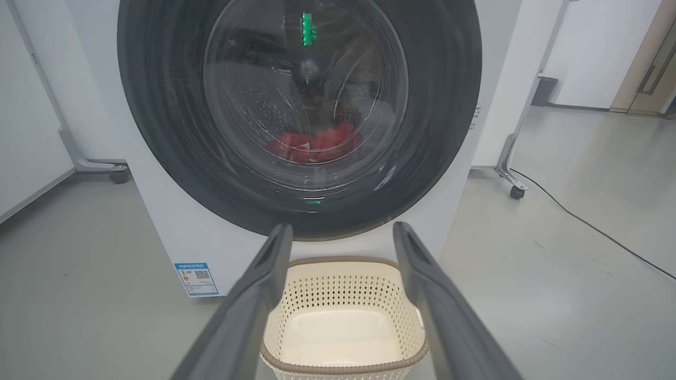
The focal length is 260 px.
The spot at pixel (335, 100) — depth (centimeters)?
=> 41
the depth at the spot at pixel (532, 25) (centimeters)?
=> 85
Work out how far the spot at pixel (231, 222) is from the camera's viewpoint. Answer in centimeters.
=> 45
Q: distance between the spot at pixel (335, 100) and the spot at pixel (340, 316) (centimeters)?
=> 44
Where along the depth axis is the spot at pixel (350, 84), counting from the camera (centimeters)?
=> 40
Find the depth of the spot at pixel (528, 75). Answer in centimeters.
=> 94
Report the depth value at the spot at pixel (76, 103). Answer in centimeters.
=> 88
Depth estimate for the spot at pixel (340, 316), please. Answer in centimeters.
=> 56
